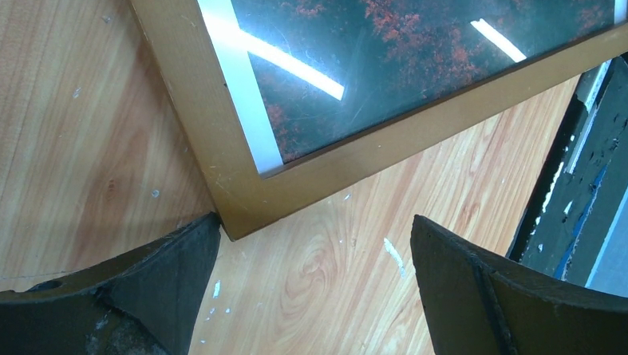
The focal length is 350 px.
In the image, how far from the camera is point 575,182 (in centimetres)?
28.6

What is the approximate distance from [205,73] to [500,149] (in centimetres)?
19.7

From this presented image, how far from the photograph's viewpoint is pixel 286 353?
187 mm

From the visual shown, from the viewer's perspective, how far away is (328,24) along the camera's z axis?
15.2 cm

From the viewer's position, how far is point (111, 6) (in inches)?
4.69

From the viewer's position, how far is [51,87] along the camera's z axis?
0.382 feet

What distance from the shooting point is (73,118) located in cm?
12.1

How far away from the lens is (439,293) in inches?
4.51

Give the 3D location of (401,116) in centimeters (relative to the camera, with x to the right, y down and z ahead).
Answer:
(4.5, -3.1, 17.9)

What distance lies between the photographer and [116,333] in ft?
0.244

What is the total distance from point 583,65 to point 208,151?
25.6cm

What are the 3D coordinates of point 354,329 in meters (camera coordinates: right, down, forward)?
(0.025, 0.092, 0.207)

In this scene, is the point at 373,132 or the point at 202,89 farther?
the point at 373,132

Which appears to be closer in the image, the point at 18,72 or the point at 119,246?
the point at 18,72

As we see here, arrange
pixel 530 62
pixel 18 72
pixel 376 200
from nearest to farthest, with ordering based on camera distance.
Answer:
pixel 18 72 < pixel 376 200 < pixel 530 62

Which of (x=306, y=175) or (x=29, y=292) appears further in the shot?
(x=306, y=175)

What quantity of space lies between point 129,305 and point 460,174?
0.198 meters

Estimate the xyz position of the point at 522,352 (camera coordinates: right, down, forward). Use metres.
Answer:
(0.043, 0.036, 0.069)

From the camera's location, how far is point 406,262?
215 mm

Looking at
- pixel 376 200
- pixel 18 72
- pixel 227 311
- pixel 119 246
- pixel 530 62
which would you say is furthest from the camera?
pixel 530 62

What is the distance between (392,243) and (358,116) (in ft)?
0.271

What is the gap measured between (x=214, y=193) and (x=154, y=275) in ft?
0.169

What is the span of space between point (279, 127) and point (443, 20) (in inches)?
4.22
